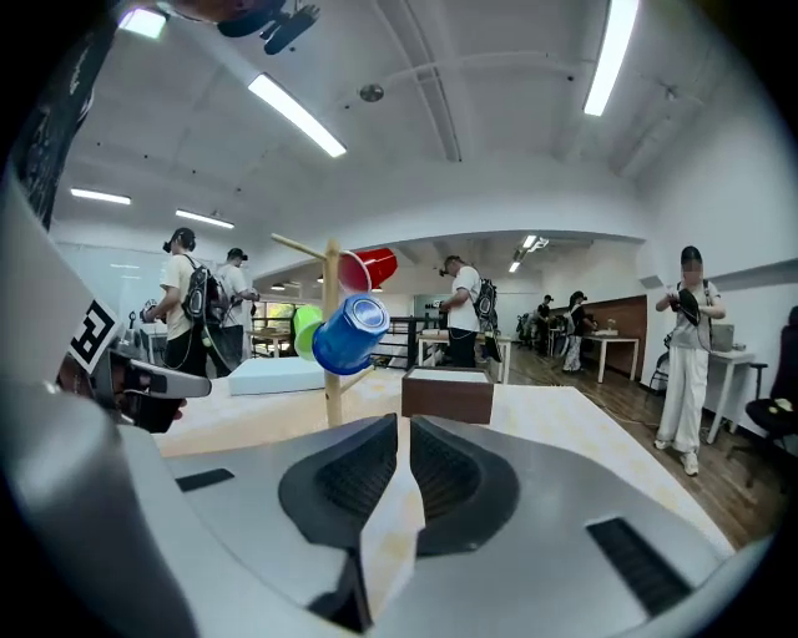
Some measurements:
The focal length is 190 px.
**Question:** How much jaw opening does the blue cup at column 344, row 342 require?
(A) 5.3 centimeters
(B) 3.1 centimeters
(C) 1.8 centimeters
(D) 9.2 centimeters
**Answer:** A

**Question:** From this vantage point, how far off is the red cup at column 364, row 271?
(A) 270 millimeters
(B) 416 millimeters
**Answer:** A

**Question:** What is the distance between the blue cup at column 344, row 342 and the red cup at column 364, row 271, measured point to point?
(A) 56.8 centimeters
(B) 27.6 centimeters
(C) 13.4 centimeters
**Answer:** C

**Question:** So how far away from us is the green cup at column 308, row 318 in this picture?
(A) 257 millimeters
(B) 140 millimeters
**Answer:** A

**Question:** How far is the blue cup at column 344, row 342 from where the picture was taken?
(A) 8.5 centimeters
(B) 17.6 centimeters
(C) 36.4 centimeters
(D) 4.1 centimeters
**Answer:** B

